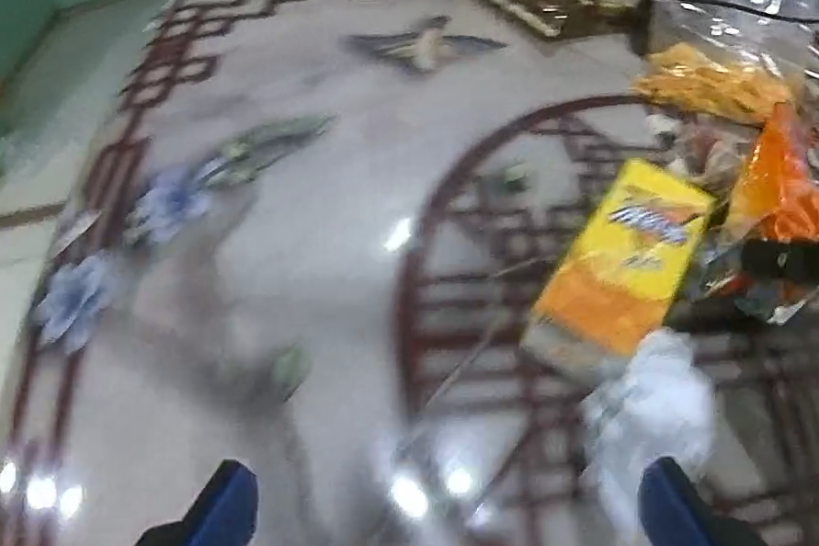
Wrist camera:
(1) Is a carton visible? Write 1 for yes and 0 for no.
Solution: 1
(2) Locate an orange wrapper with one point. It may not be in the frame, in which case answer "none".
Solution: <787, 180>
(3) Locate a crumpled white tissue with one point. It may not be in the frame, in which case answer "none".
Solution: <649, 419>
